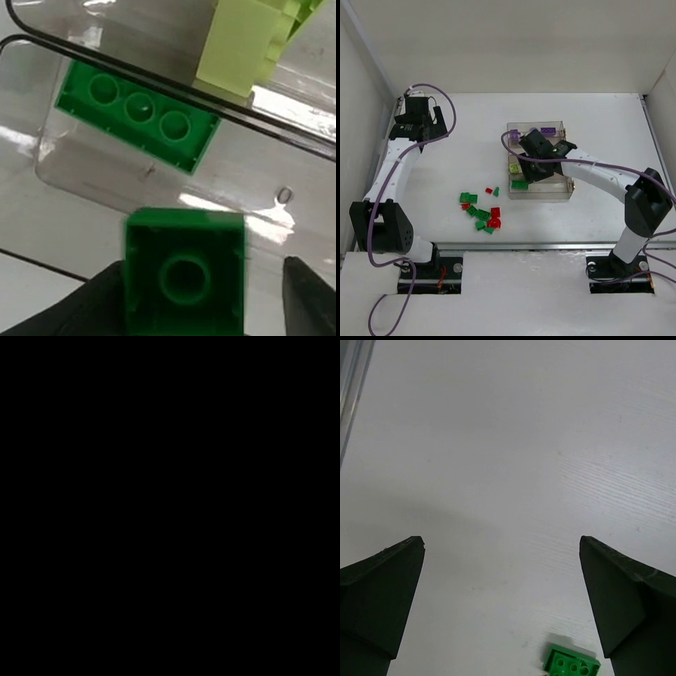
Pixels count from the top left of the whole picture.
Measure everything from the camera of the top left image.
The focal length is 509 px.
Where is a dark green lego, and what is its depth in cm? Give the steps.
Pixel: (185, 274)
Opposite edges: (122, 272), (244, 274)
Apparent size = √((244 − 122)² + (274 − 272)²) = 122 px
Physical size ≈ 2.9 cm
Depth = focal length × physical size / apparent size = 509 × 2.9 / 122 = 12.1 cm
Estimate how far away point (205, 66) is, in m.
0.165
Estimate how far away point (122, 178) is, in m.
0.233
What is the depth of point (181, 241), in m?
0.122
